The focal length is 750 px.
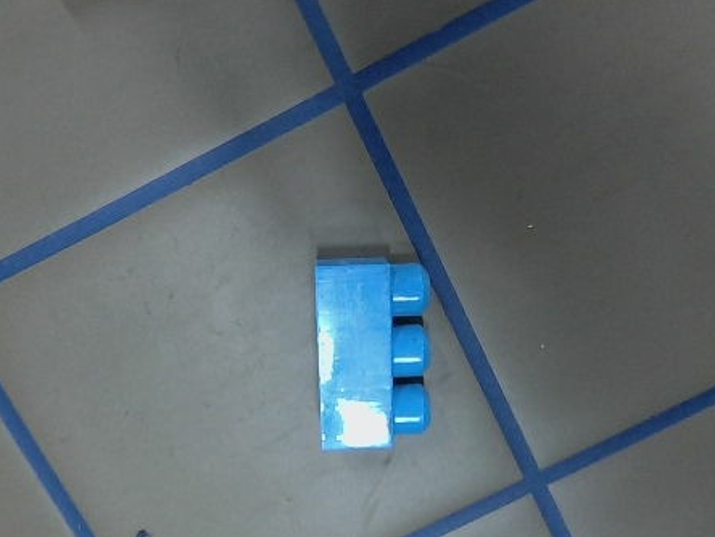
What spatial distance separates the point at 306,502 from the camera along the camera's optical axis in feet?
1.36

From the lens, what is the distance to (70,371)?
402 mm

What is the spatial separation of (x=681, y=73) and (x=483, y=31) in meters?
0.10

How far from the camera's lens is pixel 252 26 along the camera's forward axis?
14.98 inches

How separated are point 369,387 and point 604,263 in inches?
5.69

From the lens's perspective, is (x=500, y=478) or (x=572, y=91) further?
(x=500, y=478)

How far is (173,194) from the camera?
39.1 centimetres

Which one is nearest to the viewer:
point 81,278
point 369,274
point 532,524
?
point 369,274

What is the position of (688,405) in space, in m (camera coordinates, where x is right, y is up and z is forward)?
(0.186, -0.077, 0.415)

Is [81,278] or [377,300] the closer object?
[377,300]

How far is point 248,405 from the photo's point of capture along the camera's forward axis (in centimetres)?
40.8

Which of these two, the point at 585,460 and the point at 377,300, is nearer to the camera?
the point at 377,300

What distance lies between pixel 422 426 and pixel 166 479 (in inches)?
5.84

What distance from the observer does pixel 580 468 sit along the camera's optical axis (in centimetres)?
41.8

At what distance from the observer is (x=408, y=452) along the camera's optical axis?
1.358 feet

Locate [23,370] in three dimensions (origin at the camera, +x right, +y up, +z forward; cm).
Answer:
(-18.0, -5.5, 40.1)

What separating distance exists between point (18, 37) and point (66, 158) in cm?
6.2

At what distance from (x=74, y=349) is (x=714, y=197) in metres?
0.35

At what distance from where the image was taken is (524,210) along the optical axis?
39.7 centimetres

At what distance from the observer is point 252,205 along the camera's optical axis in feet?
1.29

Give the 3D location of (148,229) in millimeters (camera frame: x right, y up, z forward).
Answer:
(-109, 20, 393)

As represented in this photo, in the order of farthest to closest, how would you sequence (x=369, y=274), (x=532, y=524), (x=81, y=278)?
(x=532, y=524) > (x=81, y=278) > (x=369, y=274)

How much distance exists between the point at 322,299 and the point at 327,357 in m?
0.03
